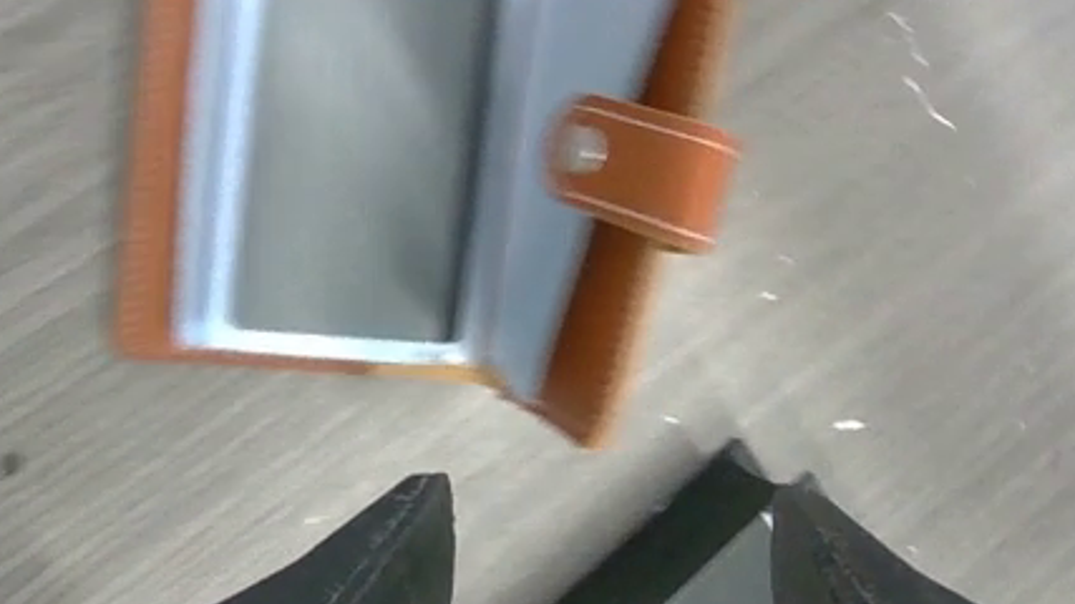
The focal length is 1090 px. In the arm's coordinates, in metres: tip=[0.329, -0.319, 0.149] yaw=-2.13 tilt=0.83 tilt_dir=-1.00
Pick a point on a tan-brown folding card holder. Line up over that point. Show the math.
Tan-brown folding card holder: pixel (630, 157)
Where the gripper would land: (383, 372)
Error right in the image ≈ 0.029 m
Error up in the image ≈ 0.049 m
Image right, in the arm's axes = (cos(yaw), sin(yaw)) = (cos(-2.13), sin(-2.13)) = (-0.531, -0.848)
Image up, in the arm's axes = (-sin(yaw), cos(yaw)) = (0.848, -0.531)
Move = error right × image right + error up × image up = 0.029 × (-0.531, -0.848) + 0.049 × (0.848, -0.531) = (0.026, -0.051) m
Goal = tip + move = (0.329, -0.319) + (0.026, -0.051) = (0.355, -0.370) m
Length of the move = √(0.026² + (-0.051)²) = 0.057 m
Lined up before the move (within 0.02 m)? 0.057 ≥ 0.02, so no
